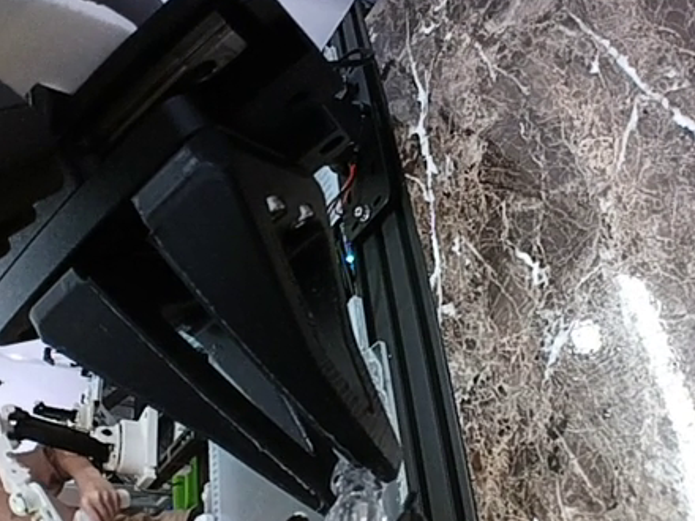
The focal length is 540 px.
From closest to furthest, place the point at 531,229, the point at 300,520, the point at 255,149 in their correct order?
the point at 300,520
the point at 255,149
the point at 531,229

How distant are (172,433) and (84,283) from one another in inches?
35.17

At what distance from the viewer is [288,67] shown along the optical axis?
0.402 ft

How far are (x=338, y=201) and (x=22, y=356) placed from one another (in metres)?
3.621

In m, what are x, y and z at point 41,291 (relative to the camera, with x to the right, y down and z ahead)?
(-0.062, 0.006, 0.097)

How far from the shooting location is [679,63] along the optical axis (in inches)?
8.43

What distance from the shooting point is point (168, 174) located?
8.9cm

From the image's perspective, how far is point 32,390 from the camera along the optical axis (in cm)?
315.0

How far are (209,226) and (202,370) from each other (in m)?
0.033

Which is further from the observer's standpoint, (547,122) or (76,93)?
(547,122)

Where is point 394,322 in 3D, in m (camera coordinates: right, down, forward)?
(0.034, 0.045, 0.390)

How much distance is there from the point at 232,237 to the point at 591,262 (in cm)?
20.9

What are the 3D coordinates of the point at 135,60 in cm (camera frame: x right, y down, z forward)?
(-3.9, -3.7, 9.0)

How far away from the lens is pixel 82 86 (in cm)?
9.1

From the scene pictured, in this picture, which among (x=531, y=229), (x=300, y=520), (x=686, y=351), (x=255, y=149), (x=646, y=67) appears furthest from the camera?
(x=531, y=229)

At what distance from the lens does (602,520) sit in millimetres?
206

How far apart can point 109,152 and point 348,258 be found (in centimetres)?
37.4

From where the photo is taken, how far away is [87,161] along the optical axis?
0.093 meters

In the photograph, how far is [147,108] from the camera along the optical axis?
0.317 ft

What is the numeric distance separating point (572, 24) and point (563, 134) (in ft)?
0.238

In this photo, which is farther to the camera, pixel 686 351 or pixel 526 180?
pixel 526 180

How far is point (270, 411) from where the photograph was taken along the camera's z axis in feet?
0.414

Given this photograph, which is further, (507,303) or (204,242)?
(507,303)
